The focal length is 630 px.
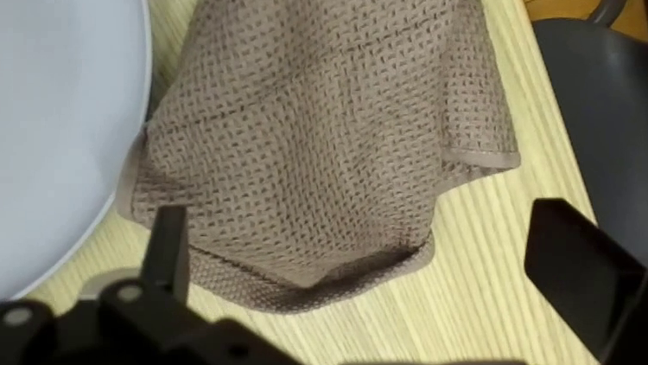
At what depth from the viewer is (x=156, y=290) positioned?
111 mm

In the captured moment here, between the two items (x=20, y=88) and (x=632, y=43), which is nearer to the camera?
(x=20, y=88)

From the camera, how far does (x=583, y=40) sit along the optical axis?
67.7 centimetres

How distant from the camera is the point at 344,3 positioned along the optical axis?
0.25 metres

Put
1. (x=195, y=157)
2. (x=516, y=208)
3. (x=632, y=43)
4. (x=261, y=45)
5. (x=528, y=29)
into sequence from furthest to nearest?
(x=632, y=43) → (x=516, y=208) → (x=528, y=29) → (x=195, y=157) → (x=261, y=45)

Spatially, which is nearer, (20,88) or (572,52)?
(20,88)

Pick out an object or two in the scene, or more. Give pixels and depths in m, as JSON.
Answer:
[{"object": "folded brown cloth", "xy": [320, 67], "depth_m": 0.260}]

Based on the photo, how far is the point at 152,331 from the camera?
98mm

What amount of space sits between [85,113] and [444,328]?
8.87 inches

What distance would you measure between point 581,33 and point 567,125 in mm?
98

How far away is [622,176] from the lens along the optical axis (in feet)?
2.37

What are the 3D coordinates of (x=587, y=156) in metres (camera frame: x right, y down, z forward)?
(0.278, -0.028, 0.719)

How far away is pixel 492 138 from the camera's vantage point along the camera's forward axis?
0.973ft

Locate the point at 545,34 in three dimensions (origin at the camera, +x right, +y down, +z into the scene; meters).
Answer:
(0.225, -0.153, 0.679)

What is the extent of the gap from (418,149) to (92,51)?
0.15 meters

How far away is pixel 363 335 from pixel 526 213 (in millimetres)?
110

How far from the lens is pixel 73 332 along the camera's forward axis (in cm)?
10.6

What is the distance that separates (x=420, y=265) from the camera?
322mm
